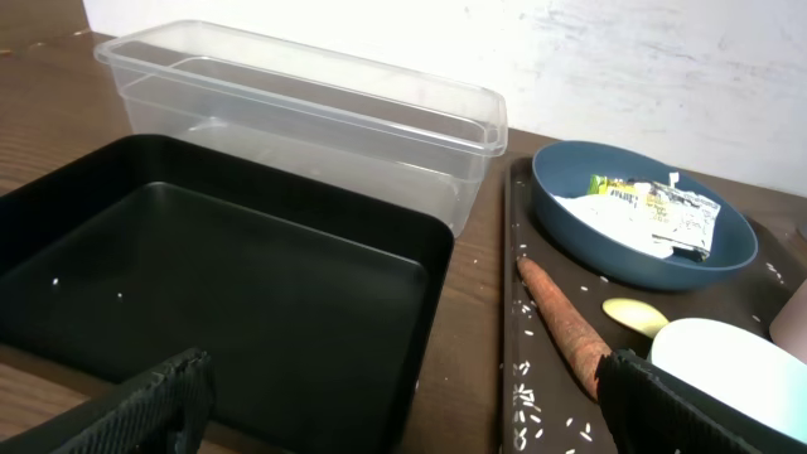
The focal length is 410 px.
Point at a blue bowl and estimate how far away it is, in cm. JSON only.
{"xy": [568, 162], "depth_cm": 44.1}
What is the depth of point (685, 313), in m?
0.331
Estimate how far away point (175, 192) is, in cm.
34.1
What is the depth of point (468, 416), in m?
0.235
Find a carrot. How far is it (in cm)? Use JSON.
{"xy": [581, 344], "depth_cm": 26.0}
